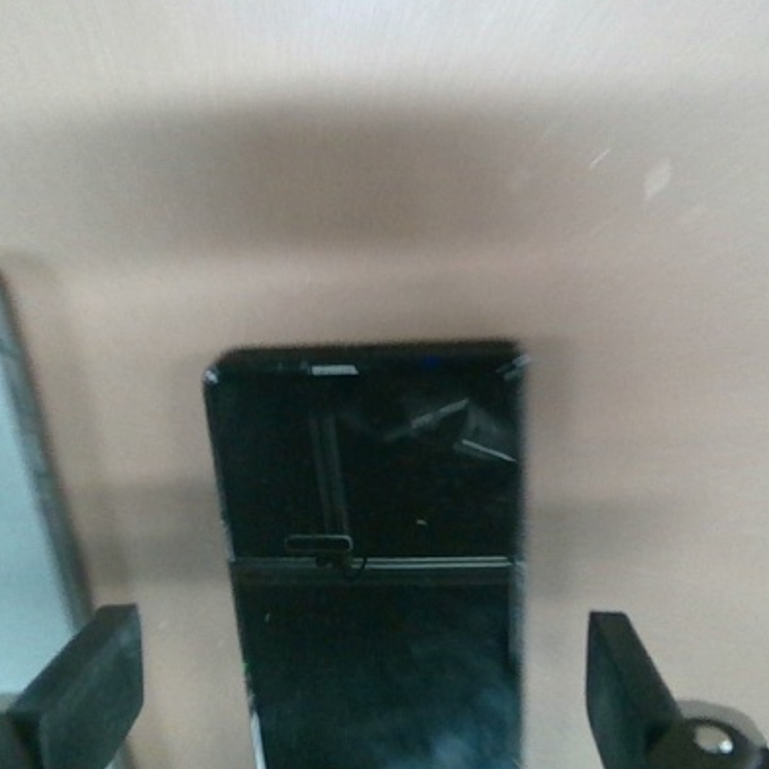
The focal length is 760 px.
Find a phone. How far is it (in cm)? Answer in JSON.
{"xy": [369, 548], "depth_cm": 17.3}
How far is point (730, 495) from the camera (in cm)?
18.5
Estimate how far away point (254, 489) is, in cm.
16.9
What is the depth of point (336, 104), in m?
0.154
